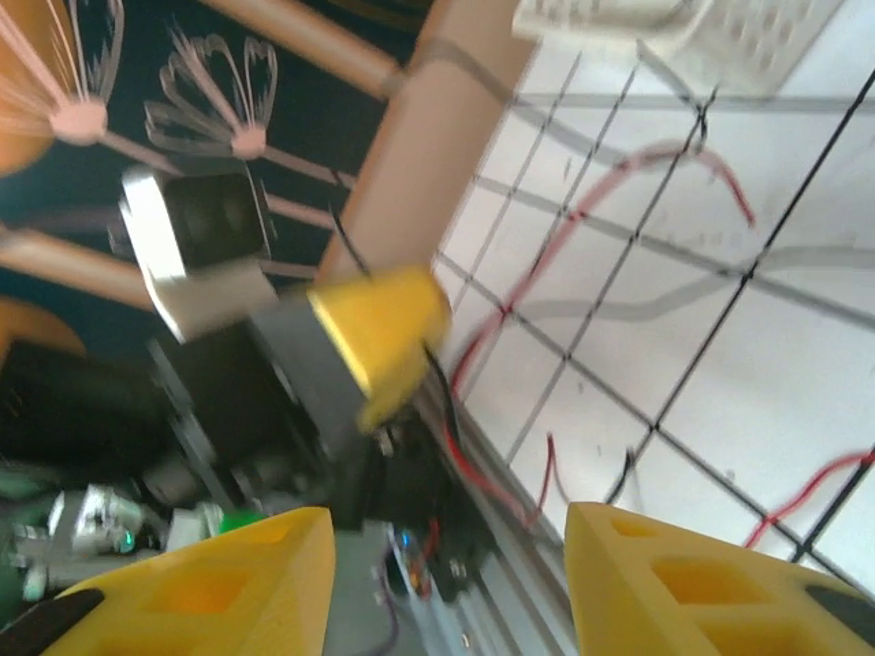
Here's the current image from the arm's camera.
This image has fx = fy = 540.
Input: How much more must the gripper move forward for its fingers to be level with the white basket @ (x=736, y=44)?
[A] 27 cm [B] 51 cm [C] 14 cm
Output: [A] 27 cm
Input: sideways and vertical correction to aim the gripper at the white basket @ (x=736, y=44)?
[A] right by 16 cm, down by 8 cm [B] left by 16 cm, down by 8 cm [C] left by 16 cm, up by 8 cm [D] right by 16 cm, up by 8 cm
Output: [D] right by 16 cm, up by 8 cm
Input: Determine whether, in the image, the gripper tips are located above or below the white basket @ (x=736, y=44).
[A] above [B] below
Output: [B] below
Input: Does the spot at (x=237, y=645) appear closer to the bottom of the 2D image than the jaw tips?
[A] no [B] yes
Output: [B] yes
